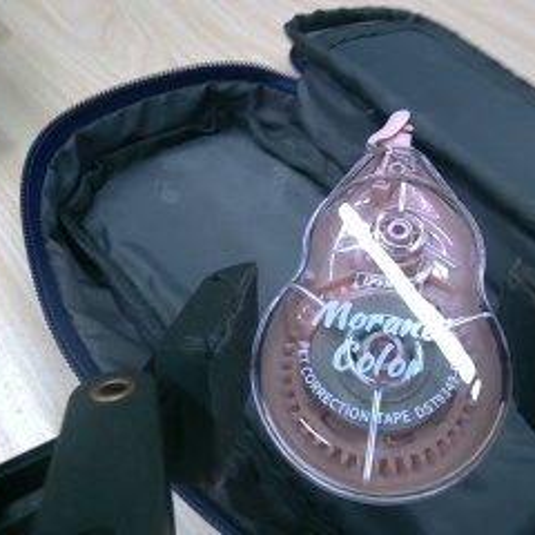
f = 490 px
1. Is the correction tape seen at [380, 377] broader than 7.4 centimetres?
No.
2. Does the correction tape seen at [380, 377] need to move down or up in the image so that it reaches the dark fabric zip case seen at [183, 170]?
up
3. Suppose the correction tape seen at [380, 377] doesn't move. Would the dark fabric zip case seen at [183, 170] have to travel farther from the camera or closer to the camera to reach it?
closer
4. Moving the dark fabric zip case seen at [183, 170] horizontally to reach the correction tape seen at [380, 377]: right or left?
right
